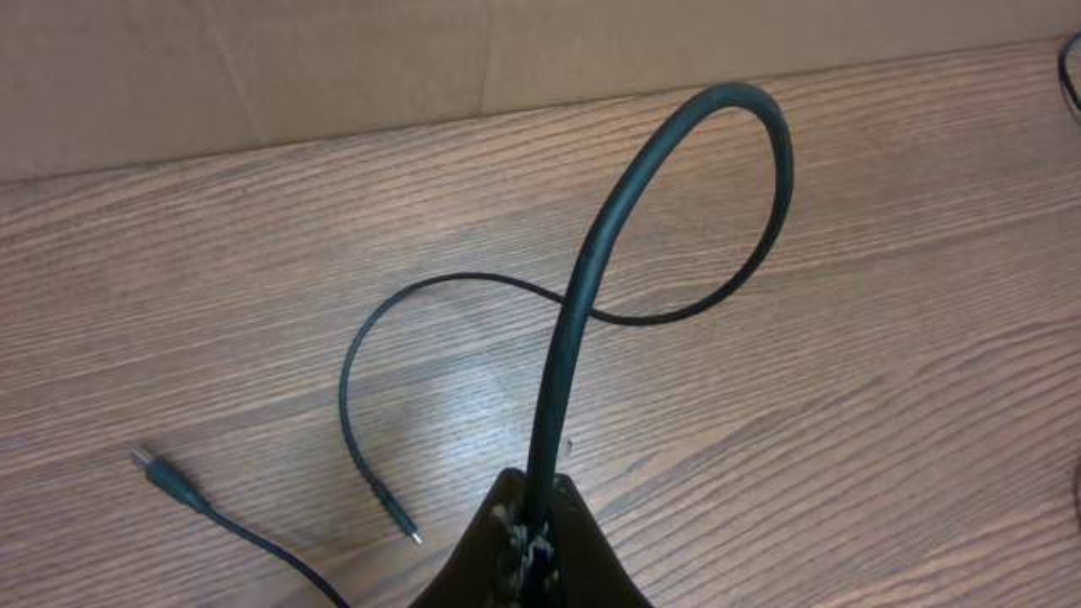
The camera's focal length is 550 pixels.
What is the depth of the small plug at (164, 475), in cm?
29.7
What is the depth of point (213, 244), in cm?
33.0
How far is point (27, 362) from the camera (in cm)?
29.4
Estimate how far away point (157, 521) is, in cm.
28.6
